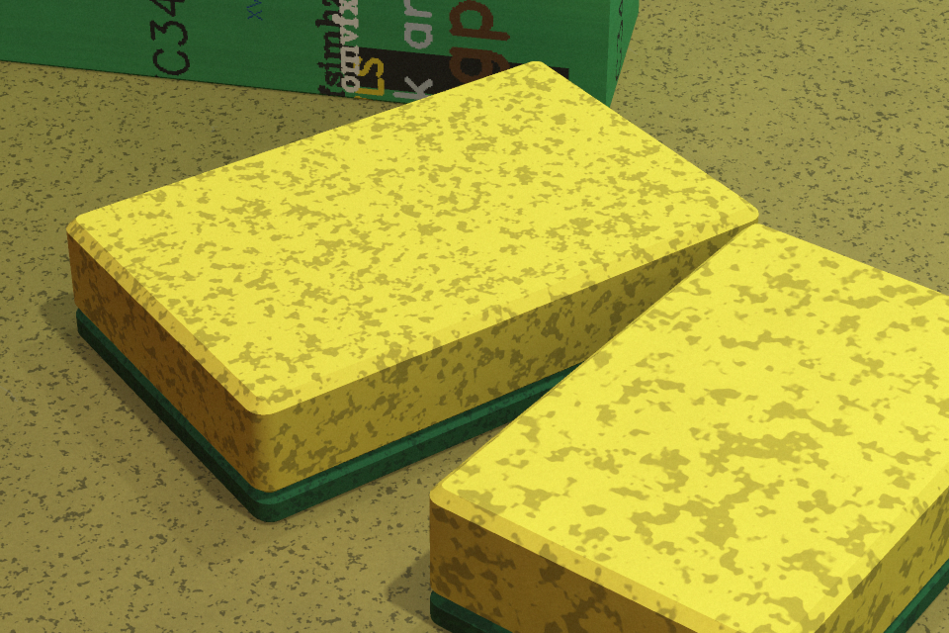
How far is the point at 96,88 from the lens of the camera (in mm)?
537

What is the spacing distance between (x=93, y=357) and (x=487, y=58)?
12.3 centimetres

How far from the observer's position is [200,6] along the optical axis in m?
0.527

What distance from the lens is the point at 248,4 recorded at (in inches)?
20.62

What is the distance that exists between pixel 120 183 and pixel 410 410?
0.119m

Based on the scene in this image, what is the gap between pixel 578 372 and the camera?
0.398 meters

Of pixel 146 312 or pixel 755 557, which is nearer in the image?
pixel 755 557

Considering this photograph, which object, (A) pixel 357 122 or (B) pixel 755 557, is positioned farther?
(A) pixel 357 122

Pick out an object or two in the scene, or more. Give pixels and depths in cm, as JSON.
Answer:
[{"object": "sponge", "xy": [389, 280], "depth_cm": 42.5}]

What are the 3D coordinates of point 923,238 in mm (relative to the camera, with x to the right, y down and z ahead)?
(95, -16, 487)

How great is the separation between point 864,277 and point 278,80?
0.168 metres

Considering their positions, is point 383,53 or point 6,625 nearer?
point 6,625

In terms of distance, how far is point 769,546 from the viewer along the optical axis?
36.1cm

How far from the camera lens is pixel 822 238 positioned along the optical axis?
486 mm

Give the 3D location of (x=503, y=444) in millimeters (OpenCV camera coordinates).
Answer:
(5, 21, 382)

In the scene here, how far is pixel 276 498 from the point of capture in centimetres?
40.7

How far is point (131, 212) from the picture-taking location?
443 millimetres

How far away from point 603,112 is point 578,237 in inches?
1.88
